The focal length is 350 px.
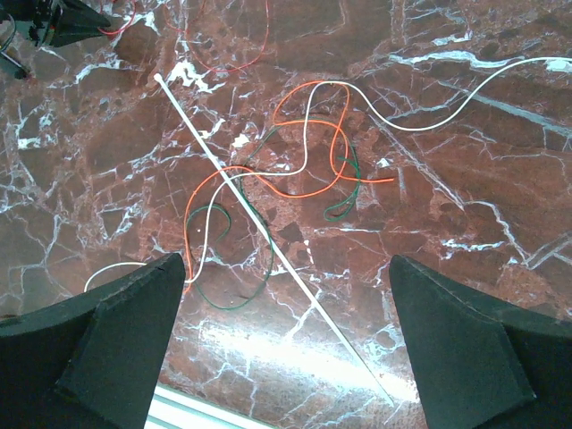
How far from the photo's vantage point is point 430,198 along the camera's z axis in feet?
1.162

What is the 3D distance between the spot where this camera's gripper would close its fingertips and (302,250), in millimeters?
249

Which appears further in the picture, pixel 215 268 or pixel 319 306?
pixel 215 268

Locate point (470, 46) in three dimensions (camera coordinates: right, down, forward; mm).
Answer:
(183, -172, 347)

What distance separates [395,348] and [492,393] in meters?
0.310

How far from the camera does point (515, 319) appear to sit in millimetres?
75

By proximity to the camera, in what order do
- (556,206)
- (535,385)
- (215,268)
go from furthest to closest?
(215,268) → (556,206) → (535,385)

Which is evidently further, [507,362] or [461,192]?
[461,192]

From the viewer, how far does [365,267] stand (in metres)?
0.372

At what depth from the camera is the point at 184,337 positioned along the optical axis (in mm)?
442

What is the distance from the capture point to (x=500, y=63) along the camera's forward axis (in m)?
0.338

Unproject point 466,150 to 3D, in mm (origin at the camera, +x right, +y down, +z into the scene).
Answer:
(177, -66, 345)

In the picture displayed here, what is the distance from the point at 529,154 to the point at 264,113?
0.913 ft

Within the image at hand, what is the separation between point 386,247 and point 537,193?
0.147 meters

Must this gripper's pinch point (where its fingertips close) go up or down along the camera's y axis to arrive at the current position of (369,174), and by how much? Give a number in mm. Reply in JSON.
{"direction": "up", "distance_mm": 64}

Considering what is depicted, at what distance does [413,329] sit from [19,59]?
71.5 centimetres

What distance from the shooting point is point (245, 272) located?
1.371 feet

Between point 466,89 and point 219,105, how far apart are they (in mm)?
280

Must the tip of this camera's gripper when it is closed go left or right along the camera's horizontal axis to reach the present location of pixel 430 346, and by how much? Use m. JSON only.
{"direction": "right", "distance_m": 0.049}

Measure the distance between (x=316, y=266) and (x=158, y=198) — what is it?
0.230 metres

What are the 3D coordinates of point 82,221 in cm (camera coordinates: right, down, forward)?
(-29.8, 0.6, 50.4)

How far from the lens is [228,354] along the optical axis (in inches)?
16.55

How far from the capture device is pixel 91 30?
1.566ft

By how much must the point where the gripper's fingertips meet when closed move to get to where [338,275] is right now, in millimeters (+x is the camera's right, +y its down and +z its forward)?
(60, 45, 232)

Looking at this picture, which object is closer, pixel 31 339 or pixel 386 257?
pixel 31 339

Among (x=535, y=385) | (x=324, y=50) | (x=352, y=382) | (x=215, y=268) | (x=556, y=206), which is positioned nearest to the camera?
(x=535, y=385)

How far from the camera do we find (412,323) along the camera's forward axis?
119 mm
